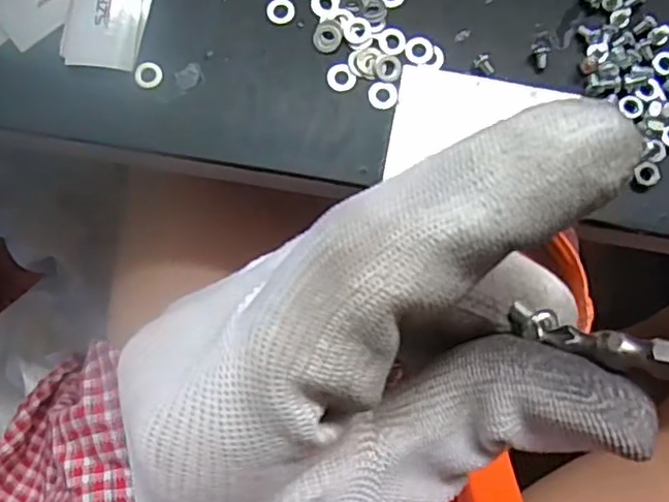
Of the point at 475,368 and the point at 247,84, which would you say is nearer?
the point at 475,368

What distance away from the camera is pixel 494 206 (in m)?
0.09

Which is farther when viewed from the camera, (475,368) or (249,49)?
(249,49)

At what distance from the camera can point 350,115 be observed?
10.87 inches

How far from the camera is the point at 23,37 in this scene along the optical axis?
275 millimetres

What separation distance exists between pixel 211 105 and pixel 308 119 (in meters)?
0.04

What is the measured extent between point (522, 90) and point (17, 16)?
0.22m

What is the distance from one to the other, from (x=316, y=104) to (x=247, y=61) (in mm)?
36

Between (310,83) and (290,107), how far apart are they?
1.4 centimetres

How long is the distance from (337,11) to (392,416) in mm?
208

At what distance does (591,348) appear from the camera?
0.383ft

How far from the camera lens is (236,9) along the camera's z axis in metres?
0.28

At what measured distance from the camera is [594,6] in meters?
0.28

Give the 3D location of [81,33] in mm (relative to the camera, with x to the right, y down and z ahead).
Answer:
(-108, -93, 273)

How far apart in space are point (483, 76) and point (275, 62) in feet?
0.29

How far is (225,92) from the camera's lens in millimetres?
279

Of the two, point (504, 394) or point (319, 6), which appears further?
point (319, 6)

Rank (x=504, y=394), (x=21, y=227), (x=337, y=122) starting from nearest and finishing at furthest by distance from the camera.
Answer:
(x=504, y=394), (x=337, y=122), (x=21, y=227)

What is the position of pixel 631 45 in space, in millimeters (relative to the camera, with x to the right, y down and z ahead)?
(124, -86, 280)

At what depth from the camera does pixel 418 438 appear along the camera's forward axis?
0.12 m

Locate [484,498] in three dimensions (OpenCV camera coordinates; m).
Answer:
(0.049, 0.080, 0.218)

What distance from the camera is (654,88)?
0.28m

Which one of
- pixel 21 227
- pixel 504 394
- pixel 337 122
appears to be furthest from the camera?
pixel 21 227
